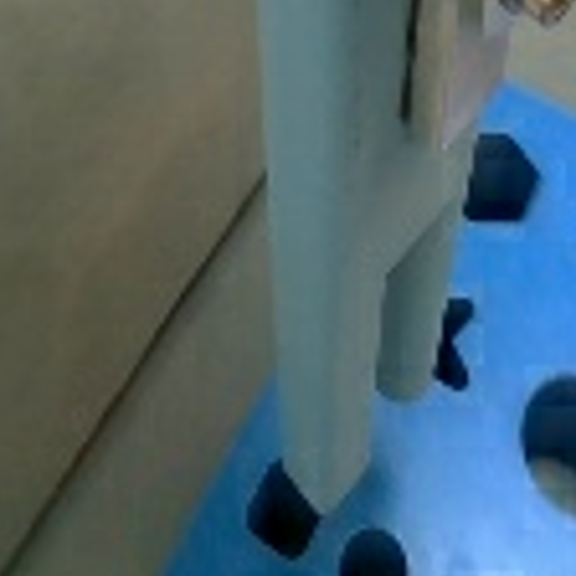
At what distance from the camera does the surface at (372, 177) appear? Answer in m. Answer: 0.154 m
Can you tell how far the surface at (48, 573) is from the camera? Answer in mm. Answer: 322 mm
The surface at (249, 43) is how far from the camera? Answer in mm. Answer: 397 mm
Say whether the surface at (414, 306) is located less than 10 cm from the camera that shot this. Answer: nope
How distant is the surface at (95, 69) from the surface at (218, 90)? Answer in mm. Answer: 63 mm
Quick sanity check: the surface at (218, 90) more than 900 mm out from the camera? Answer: nope
